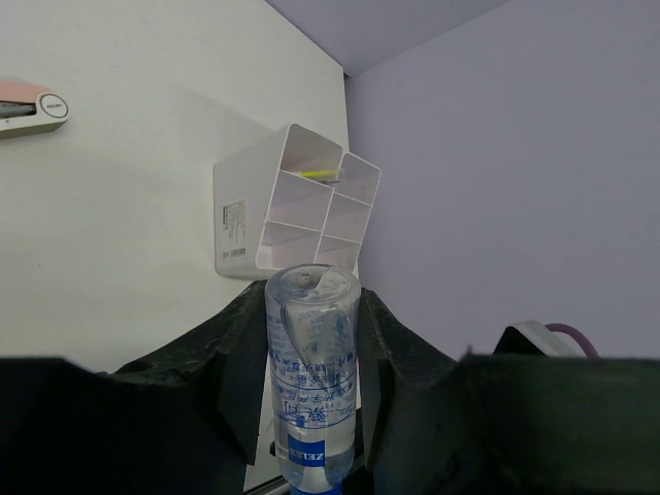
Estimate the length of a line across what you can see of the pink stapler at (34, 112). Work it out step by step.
Actual size ≈ 3.9 cm
Endpoints: (34, 85), (34, 133)
Size in the image = 133 - 85 = 48 px
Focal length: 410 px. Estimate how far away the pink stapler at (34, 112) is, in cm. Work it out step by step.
Depth = focal length * actual size / size in the image = 410 * 3.9 / 48 = 33.3 cm
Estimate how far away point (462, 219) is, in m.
0.687
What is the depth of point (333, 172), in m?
0.490
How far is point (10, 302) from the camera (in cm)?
30.8
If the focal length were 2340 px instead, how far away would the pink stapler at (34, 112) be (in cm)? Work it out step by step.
Depth = focal length * actual size / size in the image = 2340 * 3.9 / 48 = 190.1 cm
